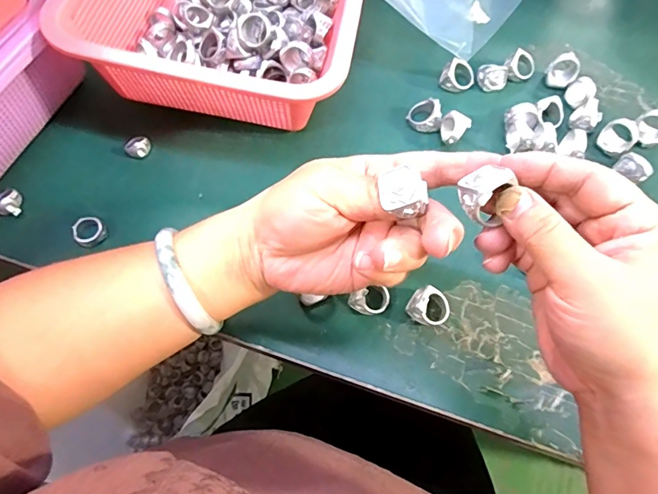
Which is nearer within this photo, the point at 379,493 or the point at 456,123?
the point at 379,493

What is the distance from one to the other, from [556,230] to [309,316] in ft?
0.59

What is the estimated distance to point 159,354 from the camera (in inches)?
10.41

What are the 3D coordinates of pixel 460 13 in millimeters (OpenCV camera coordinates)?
(112, -199, 388)

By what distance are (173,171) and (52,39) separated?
0.12 meters

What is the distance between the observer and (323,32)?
386mm

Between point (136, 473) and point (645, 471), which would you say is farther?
point (136, 473)

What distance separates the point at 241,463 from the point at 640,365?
0.901 ft

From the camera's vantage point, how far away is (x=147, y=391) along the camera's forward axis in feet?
2.99

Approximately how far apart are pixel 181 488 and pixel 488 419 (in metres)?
0.19

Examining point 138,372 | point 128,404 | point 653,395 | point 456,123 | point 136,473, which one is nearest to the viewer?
point 653,395

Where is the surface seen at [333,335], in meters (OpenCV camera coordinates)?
(0.003, 0.063, 0.322)

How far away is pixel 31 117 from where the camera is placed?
372 mm

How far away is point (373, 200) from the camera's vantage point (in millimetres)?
226

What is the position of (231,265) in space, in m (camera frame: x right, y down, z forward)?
(-0.053, 0.010, 0.249)

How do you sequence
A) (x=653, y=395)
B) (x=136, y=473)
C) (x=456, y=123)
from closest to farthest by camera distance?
(x=653, y=395) < (x=136, y=473) < (x=456, y=123)

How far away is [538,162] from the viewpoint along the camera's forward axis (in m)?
0.21

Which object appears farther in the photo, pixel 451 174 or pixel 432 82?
pixel 432 82

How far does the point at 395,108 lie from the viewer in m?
0.41

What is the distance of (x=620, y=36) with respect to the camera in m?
0.45

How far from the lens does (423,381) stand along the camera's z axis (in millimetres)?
307

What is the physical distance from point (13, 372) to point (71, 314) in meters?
0.04

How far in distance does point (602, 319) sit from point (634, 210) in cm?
5.0
